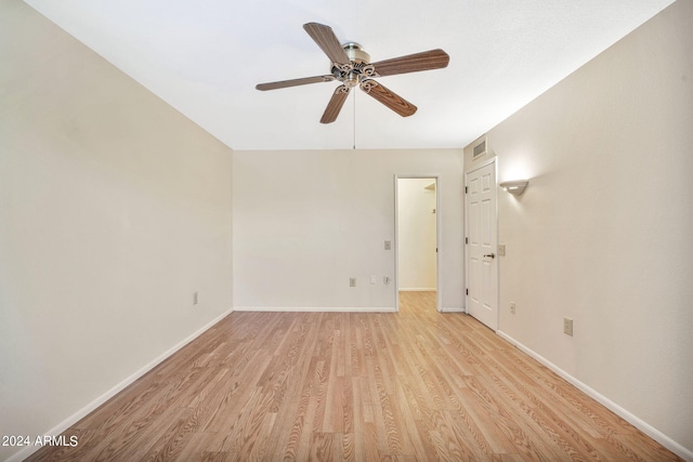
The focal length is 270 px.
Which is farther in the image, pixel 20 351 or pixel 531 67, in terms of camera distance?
pixel 531 67

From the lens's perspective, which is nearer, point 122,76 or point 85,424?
point 85,424

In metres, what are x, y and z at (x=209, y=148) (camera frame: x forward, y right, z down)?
(3.41, -1.71, -1.03)

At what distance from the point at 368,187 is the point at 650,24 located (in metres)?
2.94

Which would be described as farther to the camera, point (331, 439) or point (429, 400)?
point (429, 400)

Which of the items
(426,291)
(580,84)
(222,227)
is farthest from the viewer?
(426,291)

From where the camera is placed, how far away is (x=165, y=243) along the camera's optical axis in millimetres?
2578

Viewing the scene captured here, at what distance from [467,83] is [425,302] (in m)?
3.42

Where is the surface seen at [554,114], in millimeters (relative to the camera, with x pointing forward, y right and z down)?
(2268, 1725, -968)

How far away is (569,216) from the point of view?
2137 mm

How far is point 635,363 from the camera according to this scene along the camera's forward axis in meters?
1.65

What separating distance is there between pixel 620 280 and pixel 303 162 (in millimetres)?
3622

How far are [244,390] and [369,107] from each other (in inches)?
105

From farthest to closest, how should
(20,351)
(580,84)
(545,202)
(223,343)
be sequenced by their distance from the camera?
1. (223,343)
2. (545,202)
3. (580,84)
4. (20,351)

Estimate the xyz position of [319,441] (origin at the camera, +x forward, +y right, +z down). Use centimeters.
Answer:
(153, -15, 118)

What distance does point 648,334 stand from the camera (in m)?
1.58

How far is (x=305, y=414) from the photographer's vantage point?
175 cm

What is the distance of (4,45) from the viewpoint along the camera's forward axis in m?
1.37

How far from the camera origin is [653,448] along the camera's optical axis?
147cm

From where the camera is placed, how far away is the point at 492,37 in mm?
1707

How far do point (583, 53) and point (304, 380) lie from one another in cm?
309

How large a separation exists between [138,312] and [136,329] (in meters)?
0.14

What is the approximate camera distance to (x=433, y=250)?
5.65 meters
